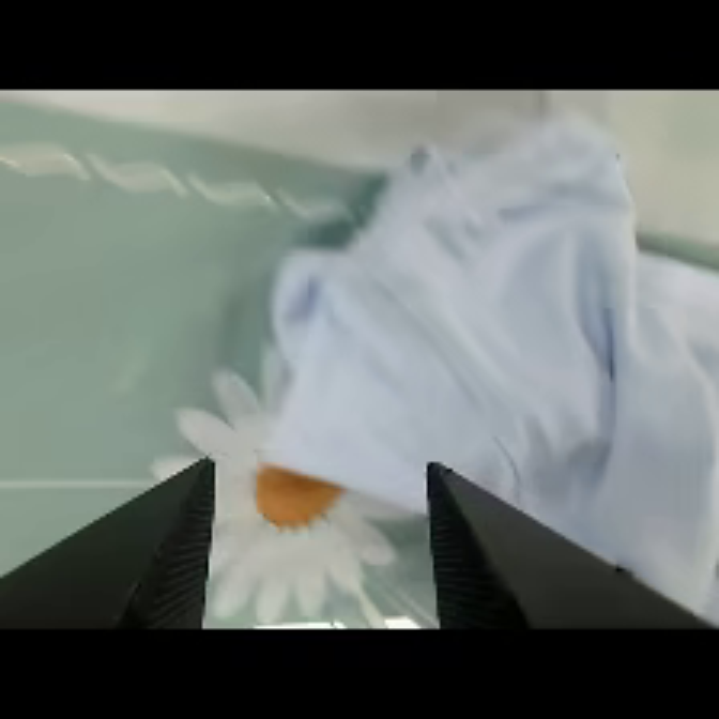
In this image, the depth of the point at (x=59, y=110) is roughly 255 mm.
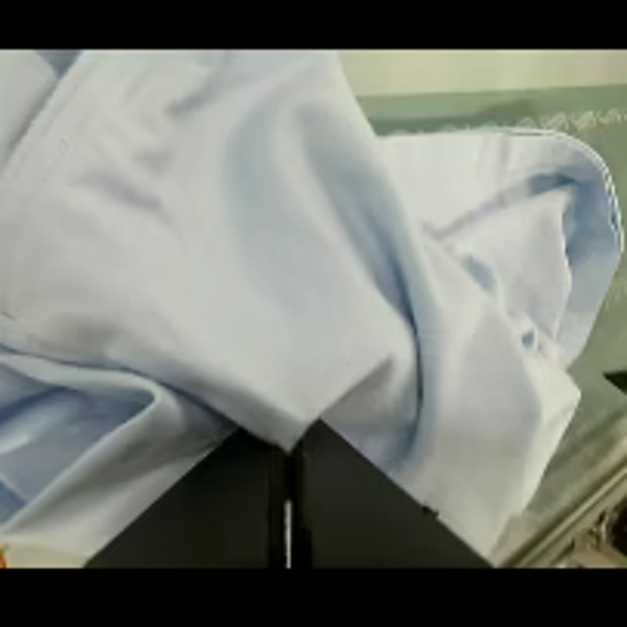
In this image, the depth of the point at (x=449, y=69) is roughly 318 mm.
